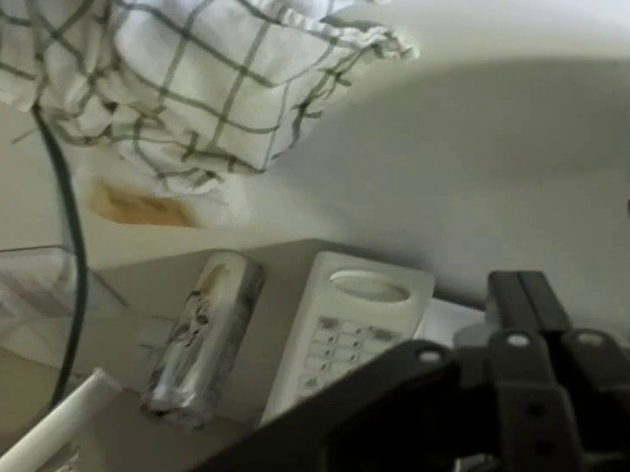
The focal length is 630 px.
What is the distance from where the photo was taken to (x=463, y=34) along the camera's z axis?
0.355 meters

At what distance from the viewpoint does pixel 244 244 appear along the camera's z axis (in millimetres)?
554

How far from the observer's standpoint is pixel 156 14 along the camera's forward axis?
352 millimetres

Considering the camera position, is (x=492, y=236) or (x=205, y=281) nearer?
(x=492, y=236)

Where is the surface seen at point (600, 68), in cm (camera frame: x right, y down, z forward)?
(16.3, -9.6, 34.4)

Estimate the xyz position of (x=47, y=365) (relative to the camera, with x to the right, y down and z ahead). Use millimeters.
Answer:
(-334, 164, 844)

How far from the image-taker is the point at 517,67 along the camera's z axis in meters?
0.360

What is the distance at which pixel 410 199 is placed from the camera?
46.2 cm

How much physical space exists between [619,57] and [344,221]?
23.7cm

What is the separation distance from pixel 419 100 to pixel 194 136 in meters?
0.142

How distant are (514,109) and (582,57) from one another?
0.170 feet

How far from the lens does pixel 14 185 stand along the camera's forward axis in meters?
0.575

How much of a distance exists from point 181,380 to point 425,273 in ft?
0.667

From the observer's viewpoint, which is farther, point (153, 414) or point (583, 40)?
point (153, 414)

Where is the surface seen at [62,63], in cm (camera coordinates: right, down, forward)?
(-14.7, -10.2, 39.6)

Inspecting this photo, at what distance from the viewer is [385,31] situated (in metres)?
0.364

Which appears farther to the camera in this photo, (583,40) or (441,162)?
(441,162)

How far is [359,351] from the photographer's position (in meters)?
0.445

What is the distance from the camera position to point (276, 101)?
1.205 feet

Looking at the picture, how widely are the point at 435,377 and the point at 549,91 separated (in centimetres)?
30.1

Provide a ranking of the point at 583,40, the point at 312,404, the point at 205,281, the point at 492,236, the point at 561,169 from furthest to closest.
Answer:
the point at 205,281, the point at 492,236, the point at 561,169, the point at 583,40, the point at 312,404

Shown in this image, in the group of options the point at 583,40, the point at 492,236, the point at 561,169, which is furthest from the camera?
the point at 492,236

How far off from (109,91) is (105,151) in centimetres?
7.3
